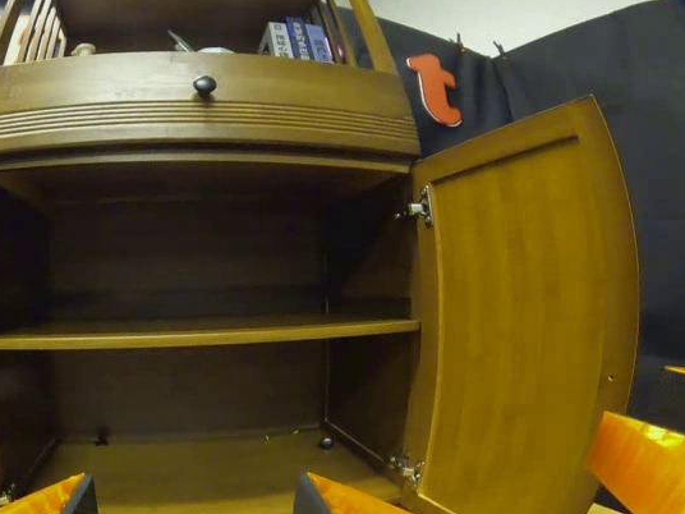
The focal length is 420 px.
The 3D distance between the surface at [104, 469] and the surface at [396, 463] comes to 18.3 inches.
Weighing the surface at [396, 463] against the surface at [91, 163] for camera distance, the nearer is the surface at [91, 163].
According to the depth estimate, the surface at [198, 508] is 16.6 inches from the camera.
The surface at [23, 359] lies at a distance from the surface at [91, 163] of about 14.0 inches.
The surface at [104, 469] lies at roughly 19.3 inches from the camera.
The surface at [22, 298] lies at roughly 17.4 inches from the camera.
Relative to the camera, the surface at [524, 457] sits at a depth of 12.4 inches.
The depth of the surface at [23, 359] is 16.9 inches.
